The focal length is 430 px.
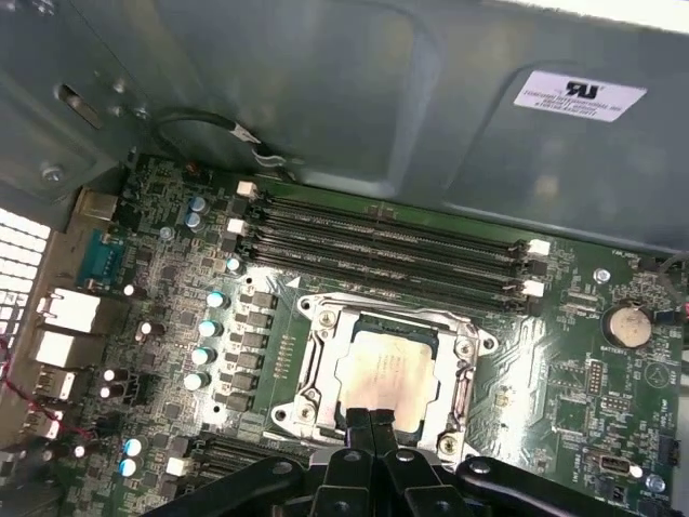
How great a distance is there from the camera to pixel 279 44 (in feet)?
0.42

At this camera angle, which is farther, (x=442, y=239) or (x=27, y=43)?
(x=442, y=239)

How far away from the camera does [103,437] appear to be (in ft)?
0.65

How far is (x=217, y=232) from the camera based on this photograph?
22.9cm

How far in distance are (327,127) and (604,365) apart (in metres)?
0.18

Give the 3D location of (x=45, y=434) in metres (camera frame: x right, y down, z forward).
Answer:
(-0.139, 0.082, 0.195)

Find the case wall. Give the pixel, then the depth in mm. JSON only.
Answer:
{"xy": [323, 87], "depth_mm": 147}

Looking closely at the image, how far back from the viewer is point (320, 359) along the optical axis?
211 millimetres

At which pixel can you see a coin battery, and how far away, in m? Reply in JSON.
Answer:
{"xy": [627, 325], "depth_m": 0.210}

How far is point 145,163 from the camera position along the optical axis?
237mm

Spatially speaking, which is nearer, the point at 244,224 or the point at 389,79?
the point at 389,79

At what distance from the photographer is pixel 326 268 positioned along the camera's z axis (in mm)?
221

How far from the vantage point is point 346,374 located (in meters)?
0.21

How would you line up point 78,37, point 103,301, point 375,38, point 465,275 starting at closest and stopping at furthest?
point 375,38, point 78,37, point 103,301, point 465,275

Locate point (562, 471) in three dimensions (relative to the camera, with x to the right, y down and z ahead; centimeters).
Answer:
(10.5, 10.2, 20.3)

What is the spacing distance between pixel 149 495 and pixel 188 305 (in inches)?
3.68

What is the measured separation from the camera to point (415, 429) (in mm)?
201

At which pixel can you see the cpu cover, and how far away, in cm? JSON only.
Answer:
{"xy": [320, 361], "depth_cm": 21.0}

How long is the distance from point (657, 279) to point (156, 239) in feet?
0.86
